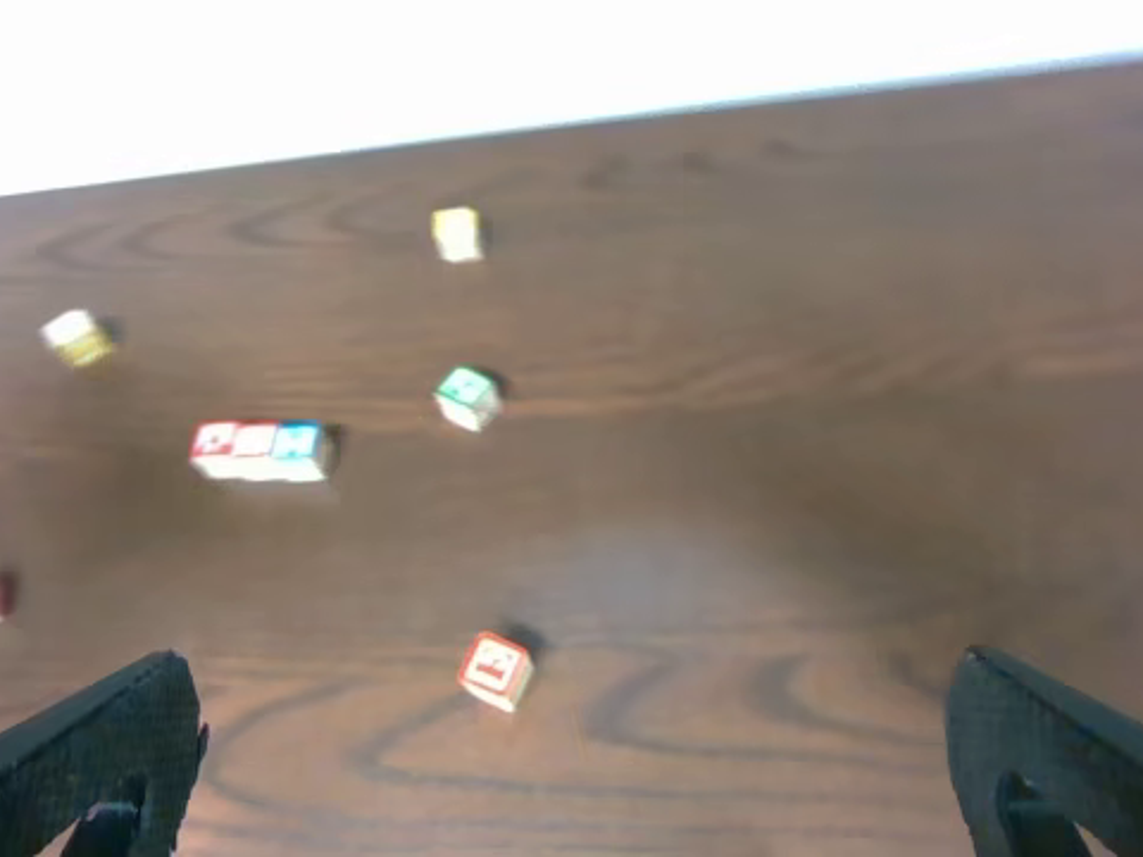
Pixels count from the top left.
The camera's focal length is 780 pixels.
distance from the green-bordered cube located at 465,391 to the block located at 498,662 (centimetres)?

19.5 cm

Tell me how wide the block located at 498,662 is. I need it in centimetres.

3.6 cm or so.

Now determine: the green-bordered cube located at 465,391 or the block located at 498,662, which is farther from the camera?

The green-bordered cube sits farther back.

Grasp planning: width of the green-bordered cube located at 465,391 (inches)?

About 1.7 in, judging by the image.

